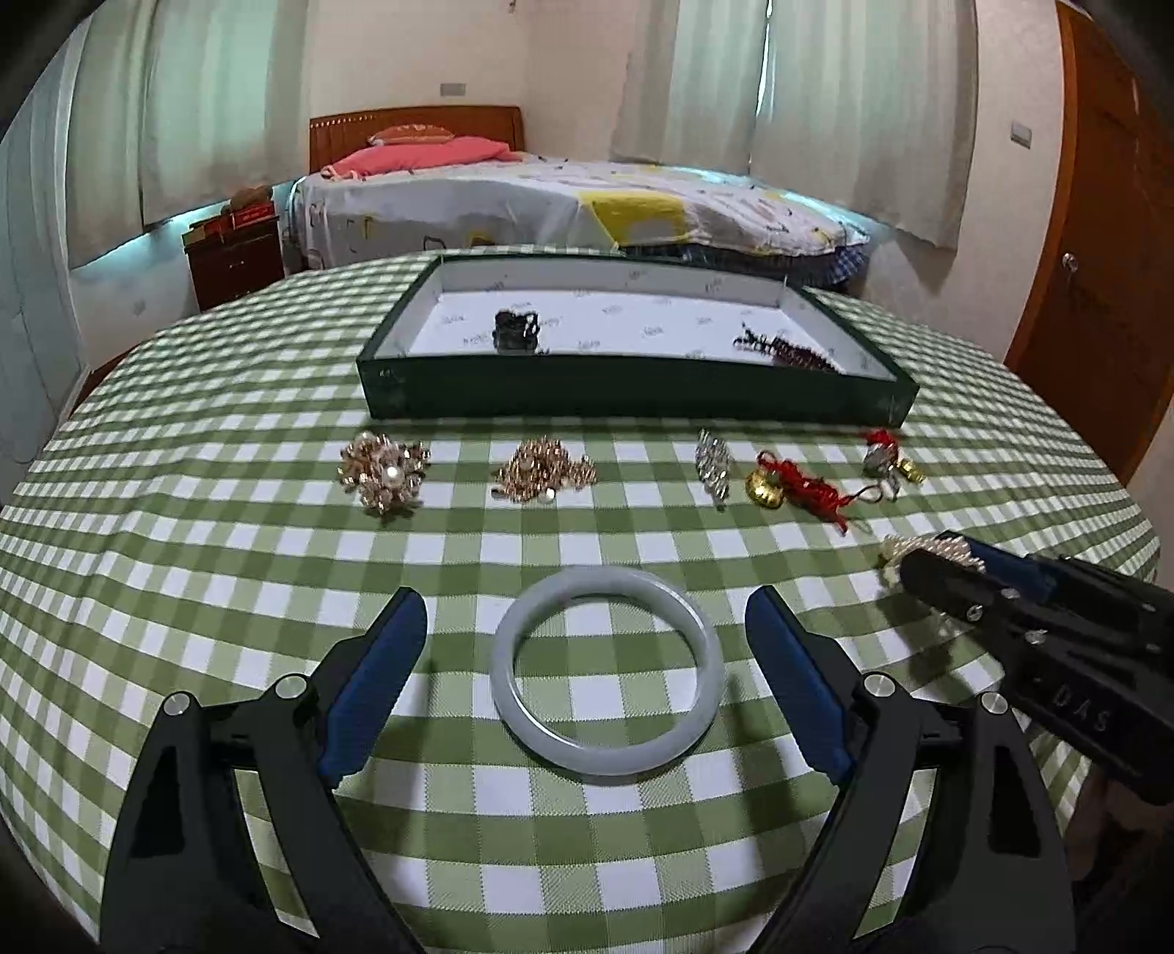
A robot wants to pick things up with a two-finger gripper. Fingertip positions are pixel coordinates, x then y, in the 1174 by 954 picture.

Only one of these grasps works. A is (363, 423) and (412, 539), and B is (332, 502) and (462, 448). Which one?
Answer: B

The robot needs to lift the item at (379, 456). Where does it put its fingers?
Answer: [[335, 498], [451, 441]]

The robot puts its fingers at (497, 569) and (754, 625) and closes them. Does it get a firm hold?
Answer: No

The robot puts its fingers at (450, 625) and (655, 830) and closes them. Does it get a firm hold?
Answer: No

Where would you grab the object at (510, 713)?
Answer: [[469, 627], [751, 693]]

